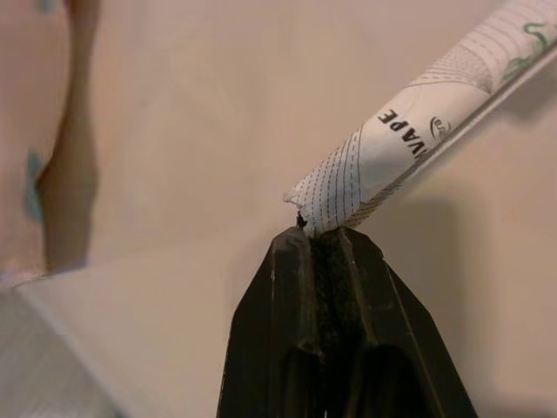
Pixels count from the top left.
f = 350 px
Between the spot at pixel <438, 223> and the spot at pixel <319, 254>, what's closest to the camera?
the spot at pixel <319, 254>
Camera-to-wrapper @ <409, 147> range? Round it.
approximately 8cm
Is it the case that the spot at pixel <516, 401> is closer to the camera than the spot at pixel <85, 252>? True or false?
true
